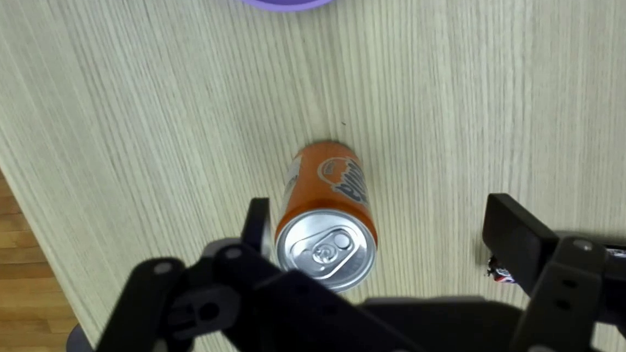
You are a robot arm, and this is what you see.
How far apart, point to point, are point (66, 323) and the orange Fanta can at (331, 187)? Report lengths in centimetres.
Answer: 149.9 cm
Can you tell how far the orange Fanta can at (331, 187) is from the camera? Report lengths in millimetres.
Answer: 225 mm
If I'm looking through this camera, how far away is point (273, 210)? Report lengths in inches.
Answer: 12.7 in
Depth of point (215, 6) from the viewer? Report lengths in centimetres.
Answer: 26.3 cm
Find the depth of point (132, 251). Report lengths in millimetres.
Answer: 344 mm
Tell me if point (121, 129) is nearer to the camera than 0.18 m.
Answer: no
